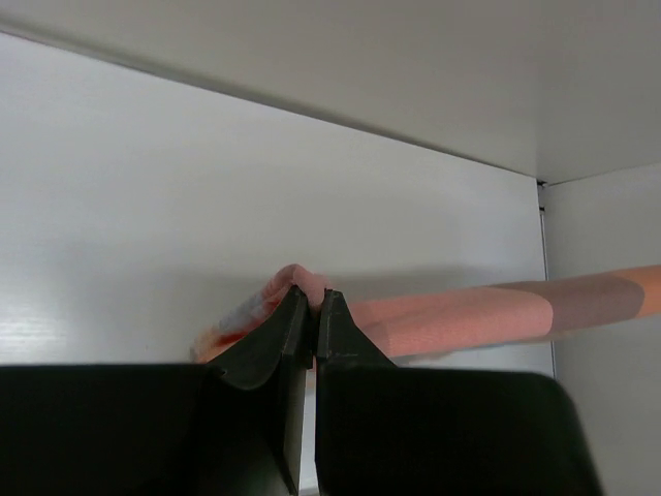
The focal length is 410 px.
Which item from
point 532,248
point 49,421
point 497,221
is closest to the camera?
point 49,421

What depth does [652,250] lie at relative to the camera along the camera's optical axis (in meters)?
0.759

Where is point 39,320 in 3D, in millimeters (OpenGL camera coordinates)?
(-277, -66, -383)

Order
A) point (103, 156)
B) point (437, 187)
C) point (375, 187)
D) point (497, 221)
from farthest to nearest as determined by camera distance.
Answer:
point (497, 221), point (437, 187), point (375, 187), point (103, 156)

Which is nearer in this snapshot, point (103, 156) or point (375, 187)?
point (103, 156)

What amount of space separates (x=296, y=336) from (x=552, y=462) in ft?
0.243

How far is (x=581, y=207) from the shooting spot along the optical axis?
86.9cm

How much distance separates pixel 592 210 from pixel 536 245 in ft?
0.465

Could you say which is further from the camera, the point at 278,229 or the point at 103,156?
the point at 278,229

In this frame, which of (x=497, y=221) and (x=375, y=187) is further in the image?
(x=497, y=221)

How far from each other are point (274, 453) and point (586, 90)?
598 millimetres

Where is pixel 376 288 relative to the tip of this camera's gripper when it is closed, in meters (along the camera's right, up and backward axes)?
(0.073, -0.038, -0.448)

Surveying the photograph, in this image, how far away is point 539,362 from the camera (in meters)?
0.810

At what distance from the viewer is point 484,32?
39.6 centimetres

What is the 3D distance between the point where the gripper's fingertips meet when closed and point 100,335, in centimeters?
35.1

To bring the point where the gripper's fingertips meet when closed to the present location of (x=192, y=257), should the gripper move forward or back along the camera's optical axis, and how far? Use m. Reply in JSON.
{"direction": "forward", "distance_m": 0.315}

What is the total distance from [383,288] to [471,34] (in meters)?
0.346

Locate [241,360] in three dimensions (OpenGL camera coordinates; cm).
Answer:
(-1.8, -2.2, -8.2)

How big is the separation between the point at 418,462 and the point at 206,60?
1.646ft

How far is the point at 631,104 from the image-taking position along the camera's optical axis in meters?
0.541

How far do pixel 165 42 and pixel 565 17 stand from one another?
1.288ft

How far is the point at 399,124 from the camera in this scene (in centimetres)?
61.5

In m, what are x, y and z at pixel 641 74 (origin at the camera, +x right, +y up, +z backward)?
(0.363, 0.206, -0.468)

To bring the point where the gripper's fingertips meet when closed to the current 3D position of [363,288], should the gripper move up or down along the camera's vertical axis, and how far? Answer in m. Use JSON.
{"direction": "down", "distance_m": 0.036}

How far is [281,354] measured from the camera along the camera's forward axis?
0.280ft

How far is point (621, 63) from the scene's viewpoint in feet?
1.460

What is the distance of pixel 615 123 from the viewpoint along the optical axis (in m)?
0.600
